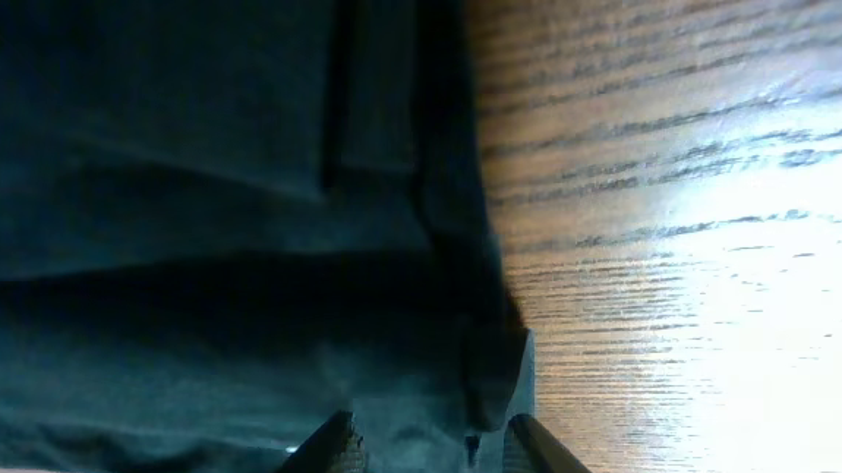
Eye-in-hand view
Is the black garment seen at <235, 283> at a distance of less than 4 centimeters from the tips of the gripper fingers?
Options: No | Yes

No

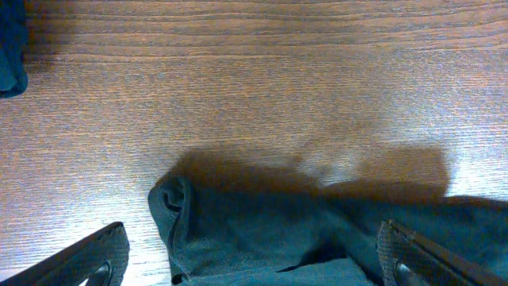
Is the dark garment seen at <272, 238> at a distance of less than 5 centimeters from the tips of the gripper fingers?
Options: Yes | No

No

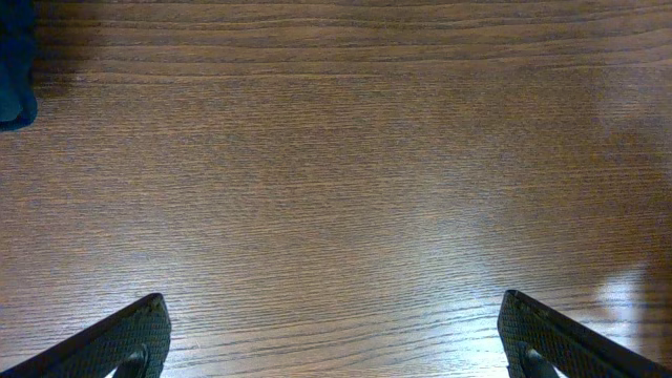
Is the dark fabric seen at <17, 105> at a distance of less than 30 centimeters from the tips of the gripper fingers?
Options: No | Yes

Yes

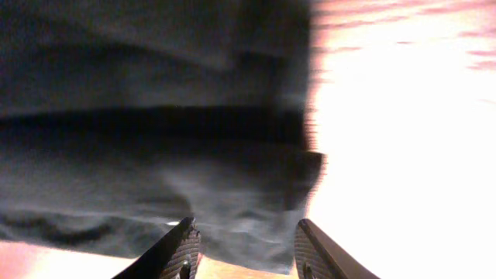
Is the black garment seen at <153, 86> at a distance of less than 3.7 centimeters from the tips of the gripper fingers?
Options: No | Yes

No

